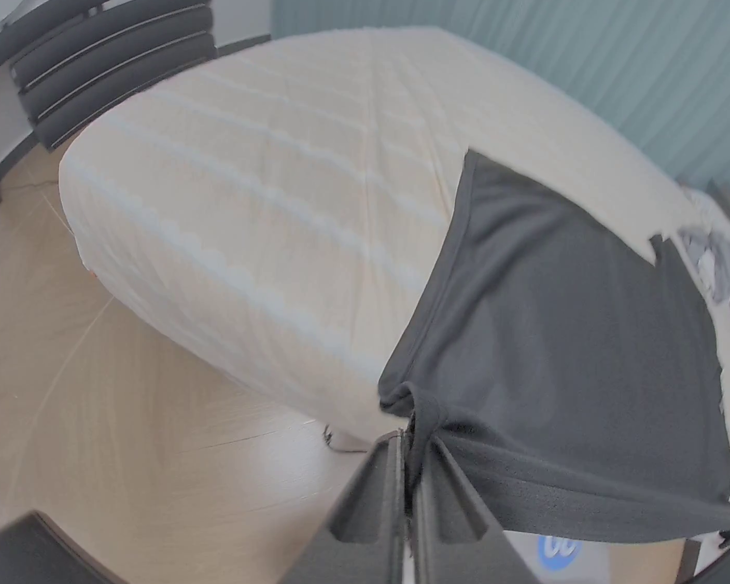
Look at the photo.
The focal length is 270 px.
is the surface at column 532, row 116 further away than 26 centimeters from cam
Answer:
yes
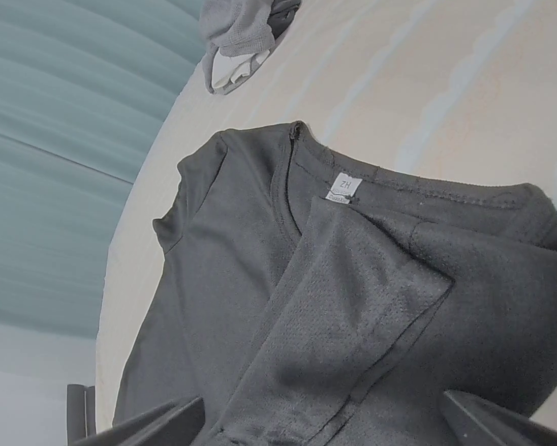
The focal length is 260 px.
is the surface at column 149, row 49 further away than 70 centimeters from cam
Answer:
yes
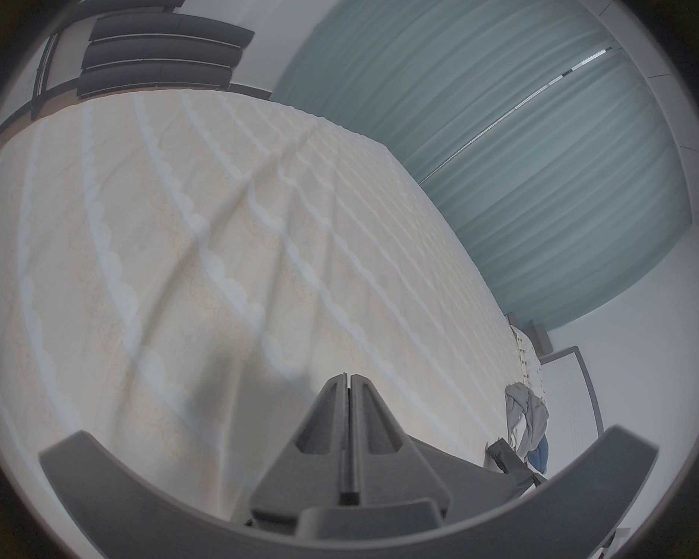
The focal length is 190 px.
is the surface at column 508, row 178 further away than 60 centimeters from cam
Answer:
yes
